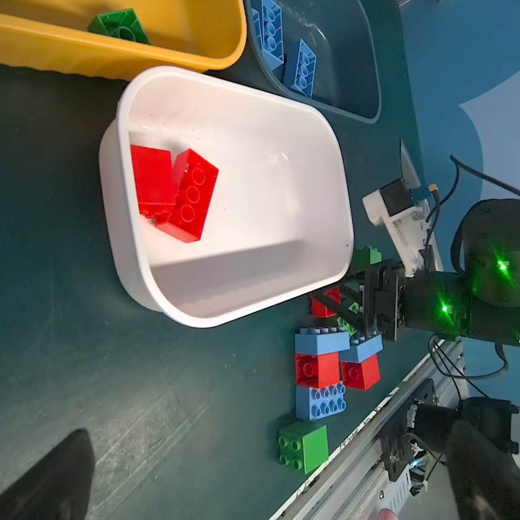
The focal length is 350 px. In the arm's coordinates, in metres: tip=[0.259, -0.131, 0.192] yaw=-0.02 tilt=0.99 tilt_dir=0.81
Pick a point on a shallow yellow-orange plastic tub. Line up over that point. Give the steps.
Shallow yellow-orange plastic tub: pixel (22, 24)
Spot straight below the gripper: (55, 371)
Error right in the picture ≈ -0.049 m
Error up in the picture ≈ 0.161 m
Picture right, in the arm's axes = (cos(yaw), sin(yaw)) = (cos(-0.02), sin(-0.02)) = (1.000, -0.020)
Picture up, in the arm's axes = (-sin(yaw), cos(yaw)) = (0.020, 1.000)
Move = error right * picture right + error up * picture up = -0.049 * (1.000, -0.020) + 0.161 * (0.020, 1.000) = (-0.046, 0.162) m
Goal = tip + move = (0.259, -0.131) + (-0.046, 0.162) = (0.213, 0.031) m
Distance to move = sqrt((-0.046)^2 + 0.162^2) = 0.168 m
Lined up before the move (within 0.02 m)? 0.168 >= 0.02, so no
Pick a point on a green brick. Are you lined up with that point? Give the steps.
Green brick: pixel (302, 440)
Spot straight below the gripper: (55, 371)
Error right in the picture ≈ 0.210 m
Error up in the picture ≈ -0.079 m
Picture right, in the arm's axes = (cos(yaw), sin(yaw)) = (cos(-0.02), sin(-0.02)) = (1.000, -0.020)
Picture up, in the arm's axes = (-sin(yaw), cos(yaw)) = (0.020, 1.000)
Move = error right * picture right + error up * picture up = 0.210 * (1.000, -0.020) + (-0.079) * (0.020, 1.000) = (0.208, -0.083) m
Goal = tip + move = (0.259, -0.131) + (0.208, -0.083) = (0.467, -0.214) m
Distance to move = sqrt(0.208^2 + (-0.083)^2) = 0.224 m
Lined up (within 0.02 m)? 0.224 >= 0.02, so no
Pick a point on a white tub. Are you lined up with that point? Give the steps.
White tub: pixel (275, 245)
Spot straight below the gripper: (55, 371)
Error right in the picture ≈ 0.197 m
Error up in the picture ≈ 0.098 m
Picture right, in the arm's axes = (cos(yaw), sin(yaw)) = (cos(-0.02), sin(-0.02)) = (1.000, -0.020)
Picture up, in the arm's axes = (-sin(yaw), cos(yaw)) = (0.020, 1.000)
Move = error right * picture right + error up * picture up = 0.197 * (1.000, -0.020) + 0.098 * (0.020, 1.000) = (0.199, 0.094) m
Goal = tip + move = (0.259, -0.131) + (0.199, 0.094) = (0.458, -0.037) m
Distance to move = sqrt(0.199^2 + 0.094^2) = 0.220 m
Lined up (within 0.02 m)? 0.220 >= 0.02, so no
